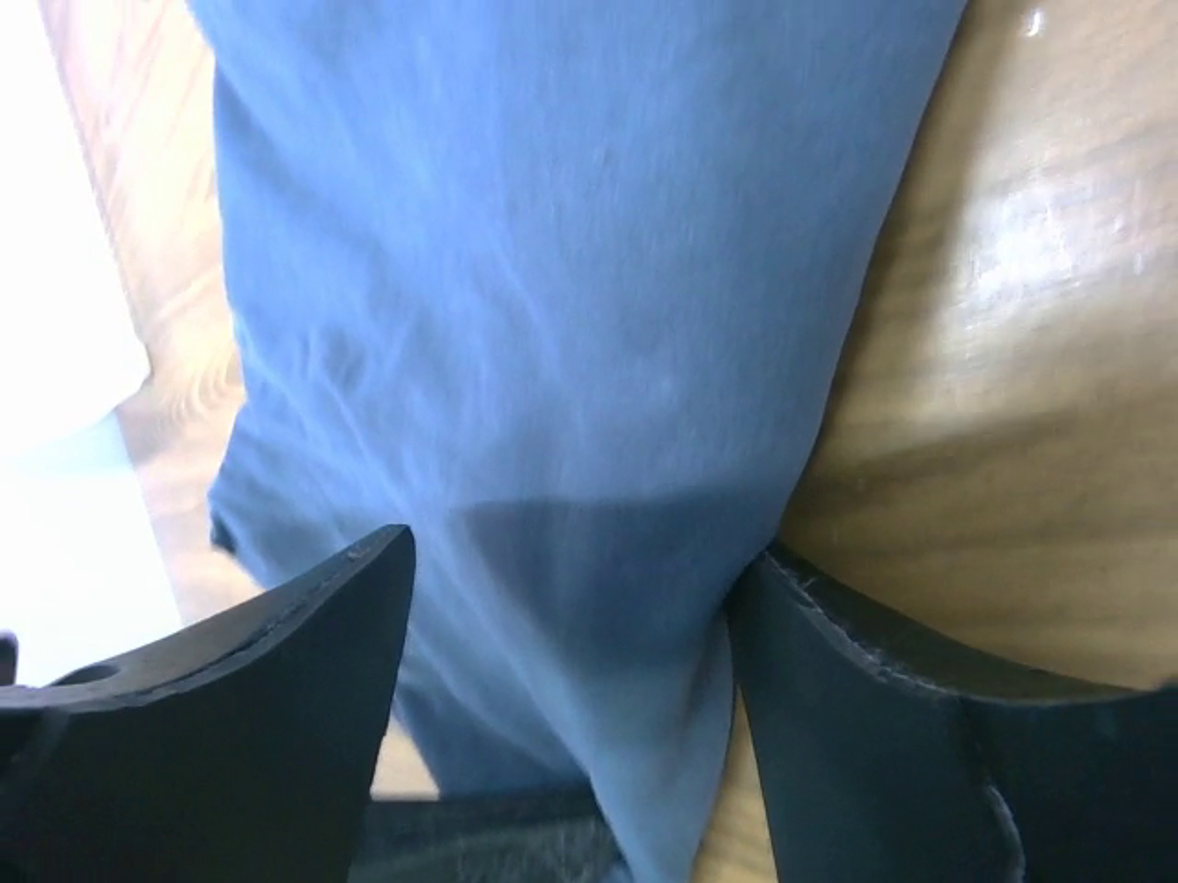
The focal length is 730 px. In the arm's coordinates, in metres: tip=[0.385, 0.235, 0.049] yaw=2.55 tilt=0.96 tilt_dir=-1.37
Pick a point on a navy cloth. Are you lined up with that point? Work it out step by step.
Navy cloth: at (549, 240)
Where the gripper would land if lowered straight down: (576, 537)
Error right in the picture ≈ -0.004 m
Error up in the picture ≈ 0.059 m
Picture right, in the arm's axes = (cos(yaw), sin(yaw)) = (cos(2.55), sin(2.55)) = (-0.830, 0.558)
Picture up, in the arm's axes = (-sin(yaw), cos(yaw)) = (-0.558, -0.830)
Move = error right × picture right + error up × picture up = -0.004 × (-0.830, 0.558) + 0.059 × (-0.558, -0.830) = (-0.030, -0.051) m
New position = tip + move = (0.385, 0.235) + (-0.030, -0.051) = (0.355, 0.184) m
Distance to move = √((-0.030)² + (-0.051)²) = 0.059 m
Lined up (within 0.02 m)? 0.059 ≥ 0.02, so no
